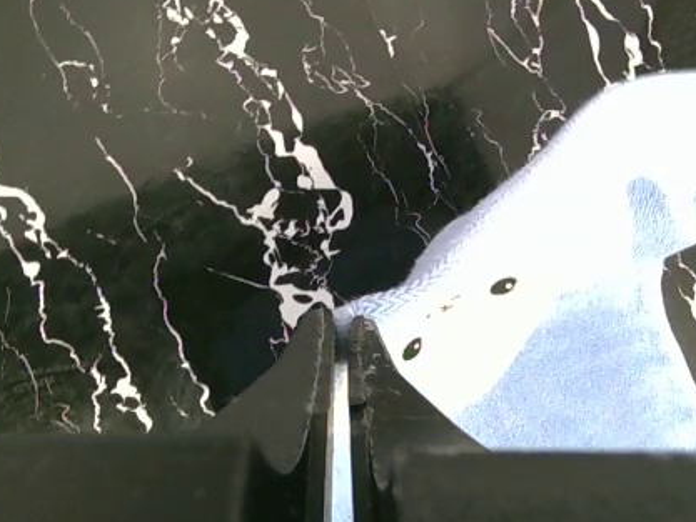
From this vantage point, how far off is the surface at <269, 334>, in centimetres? roughly 32.1 centimetres
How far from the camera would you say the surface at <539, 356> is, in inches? roughly 13.3 inches
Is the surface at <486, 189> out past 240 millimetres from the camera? yes
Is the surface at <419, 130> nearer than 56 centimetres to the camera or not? yes
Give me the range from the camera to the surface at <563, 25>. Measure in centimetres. roughly 38.3 centimetres
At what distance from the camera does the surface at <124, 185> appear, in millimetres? roughly 309 millimetres
